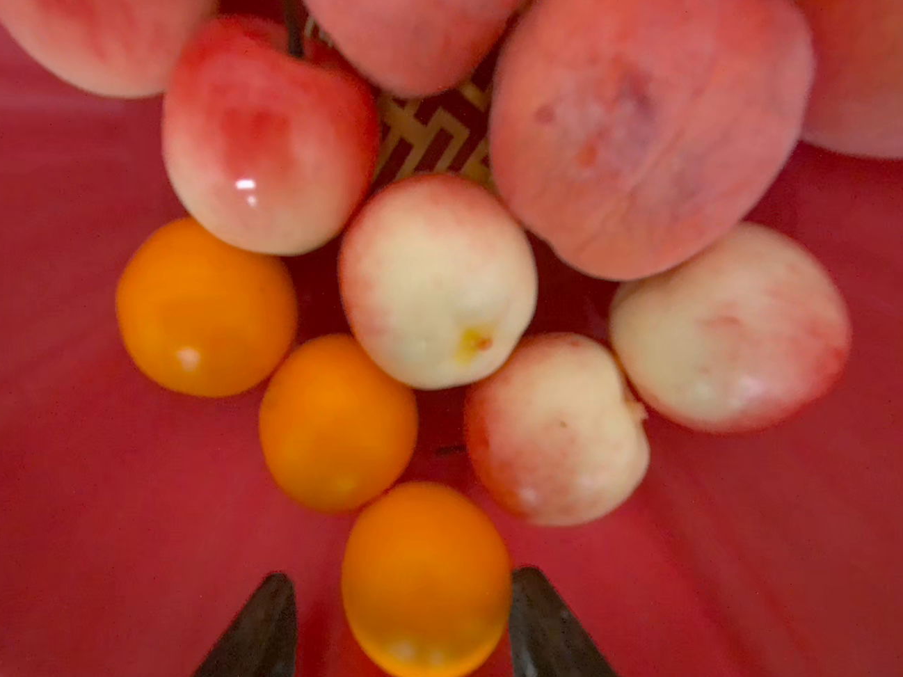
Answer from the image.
Question: nearest to the jaws — the orange fruit @ (337, 410) or the red scalloped fruit bowl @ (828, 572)?
Answer: The orange fruit.

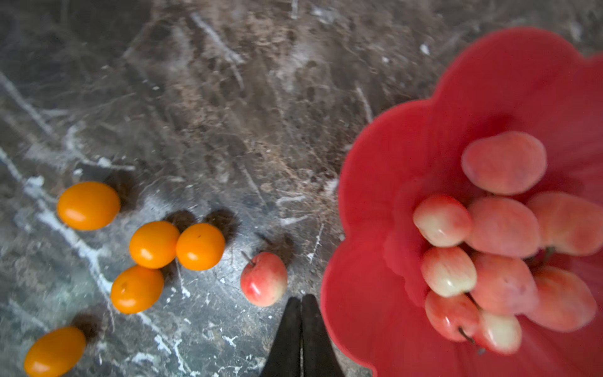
Question: nearest to the jaws — the pink fruit @ (503, 161) or the red scalloped fruit bowl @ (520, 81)?
Answer: The pink fruit.

